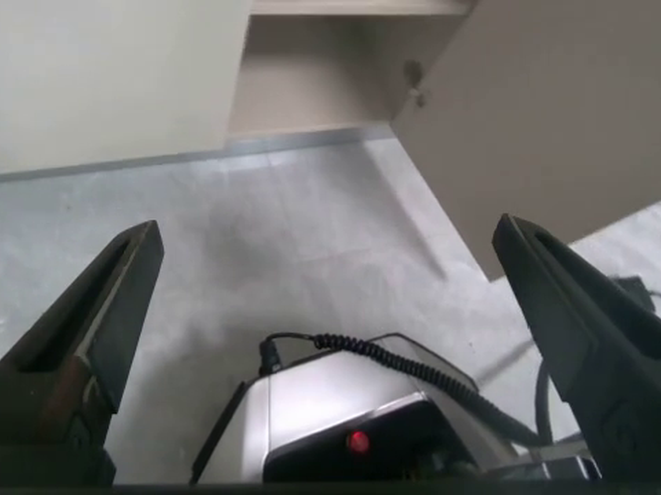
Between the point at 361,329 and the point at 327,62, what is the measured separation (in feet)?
1.725

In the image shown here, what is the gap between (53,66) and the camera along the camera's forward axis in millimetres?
496

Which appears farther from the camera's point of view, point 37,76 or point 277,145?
point 277,145

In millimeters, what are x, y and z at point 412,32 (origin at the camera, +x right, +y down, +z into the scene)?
(142, -376, 804)

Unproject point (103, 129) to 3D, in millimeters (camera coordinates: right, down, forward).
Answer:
(-325, -169, 627)

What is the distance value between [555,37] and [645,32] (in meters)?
0.105

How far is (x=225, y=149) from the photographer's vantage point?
851 millimetres

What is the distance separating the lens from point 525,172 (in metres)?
0.700

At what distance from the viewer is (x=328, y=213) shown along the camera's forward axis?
94.0cm

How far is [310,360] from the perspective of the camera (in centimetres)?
58.7

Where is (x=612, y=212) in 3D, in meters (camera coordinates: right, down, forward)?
(0.363, -0.045, 0.610)

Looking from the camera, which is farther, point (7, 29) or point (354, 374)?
point (354, 374)

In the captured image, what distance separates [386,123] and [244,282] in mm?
418

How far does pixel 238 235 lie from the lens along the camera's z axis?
852mm

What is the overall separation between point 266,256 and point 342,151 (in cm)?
30.1

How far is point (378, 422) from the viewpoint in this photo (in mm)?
576

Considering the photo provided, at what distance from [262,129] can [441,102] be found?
31.1cm

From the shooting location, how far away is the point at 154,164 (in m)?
0.832

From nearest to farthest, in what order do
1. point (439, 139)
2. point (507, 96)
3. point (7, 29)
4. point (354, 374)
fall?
point (7, 29) → point (354, 374) → point (507, 96) → point (439, 139)

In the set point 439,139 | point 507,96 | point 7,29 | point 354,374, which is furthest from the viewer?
point 439,139

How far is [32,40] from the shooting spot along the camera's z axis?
45.7 centimetres

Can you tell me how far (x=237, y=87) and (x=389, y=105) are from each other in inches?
11.76

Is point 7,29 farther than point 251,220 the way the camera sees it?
No
